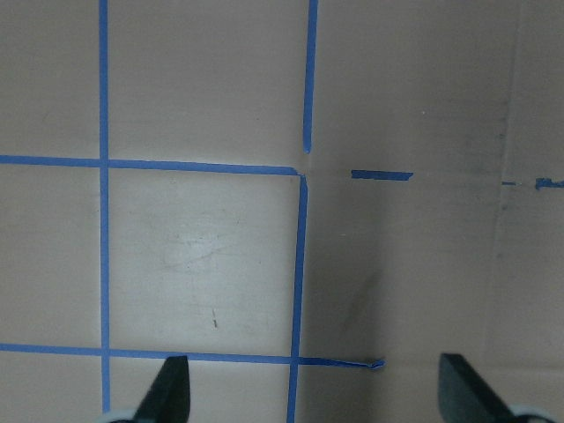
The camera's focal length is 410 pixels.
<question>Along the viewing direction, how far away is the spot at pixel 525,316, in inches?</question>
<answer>About 20.1 inches</answer>
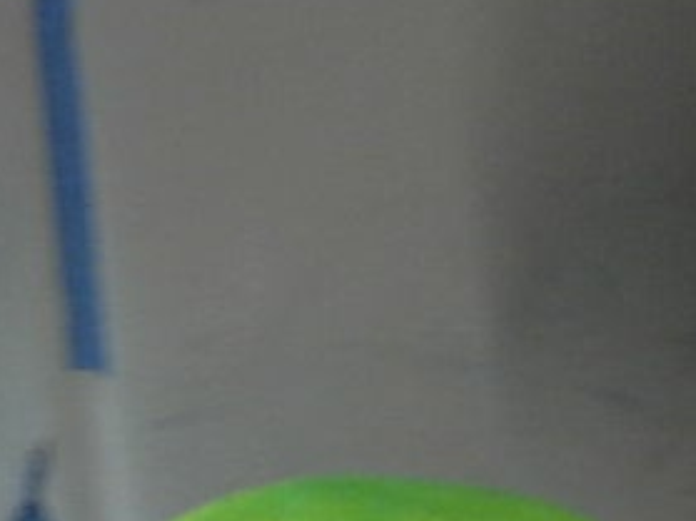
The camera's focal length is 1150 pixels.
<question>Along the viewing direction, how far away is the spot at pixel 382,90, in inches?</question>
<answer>About 11.1 inches</answer>
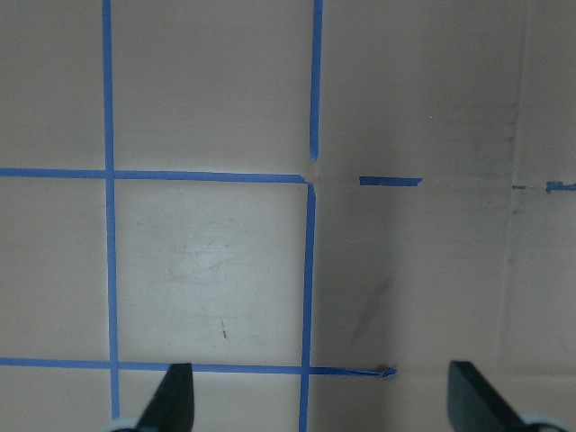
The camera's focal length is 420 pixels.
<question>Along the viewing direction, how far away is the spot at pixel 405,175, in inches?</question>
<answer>About 19.3 inches</answer>
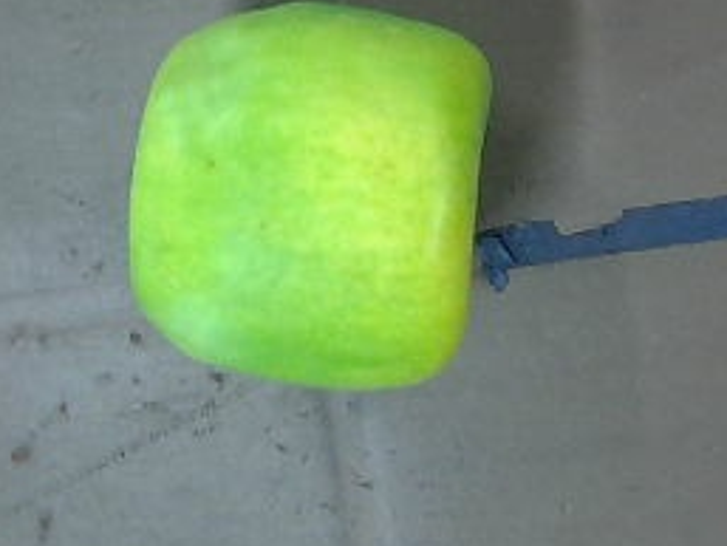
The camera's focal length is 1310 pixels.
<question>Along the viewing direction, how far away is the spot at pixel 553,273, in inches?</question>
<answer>About 12.1 inches</answer>
